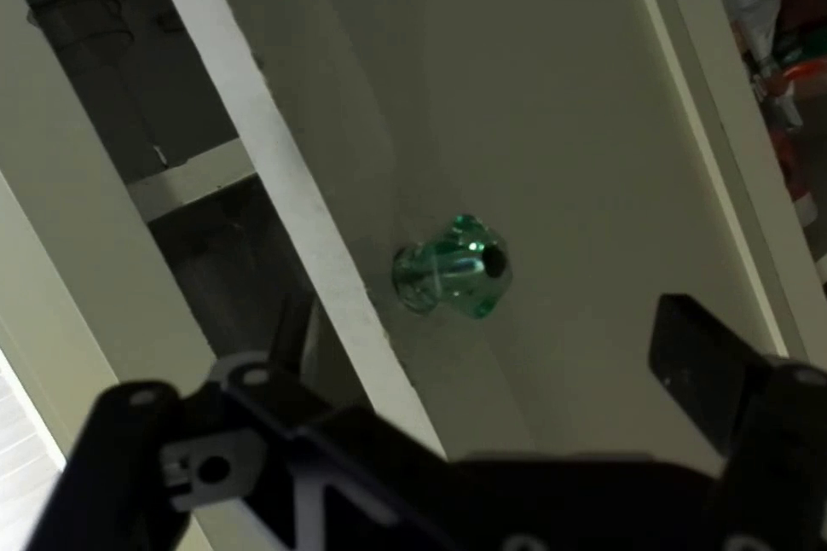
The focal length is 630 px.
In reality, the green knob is 34 mm wide.
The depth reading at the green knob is 171 mm.
